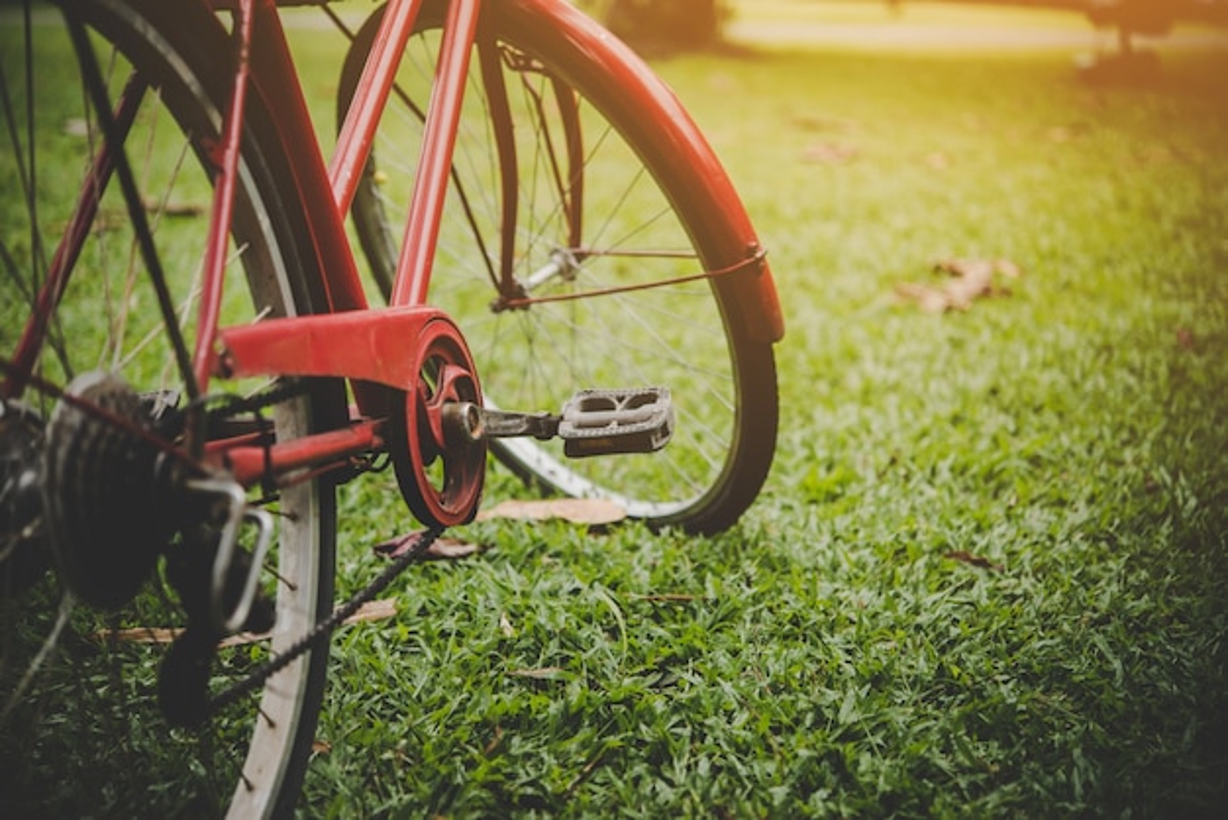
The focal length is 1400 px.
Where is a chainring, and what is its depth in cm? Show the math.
Location: (434, 432)
Edge pixels: (440, 316), (440, 526)
Apparent span = 526 - 316 = 210 px
True span ≈ 17.2 cm
Distance from the camera = focal length * true span / apparent span = 1400 * 17.2 / 210 = 114.7 cm
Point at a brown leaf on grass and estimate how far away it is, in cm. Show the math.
Location: (558, 511)
Edge pixels: (479, 512), (626, 512)
Apparent span = 626 - 479 = 147 px
True span ≈ 15.5 cm
Distance from the camera = focal length * true span / apparent span = 1400 * 15.5 / 147 = 147.6 cm
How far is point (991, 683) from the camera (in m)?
1.21
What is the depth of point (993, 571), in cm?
137.3
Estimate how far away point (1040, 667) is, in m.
1.22
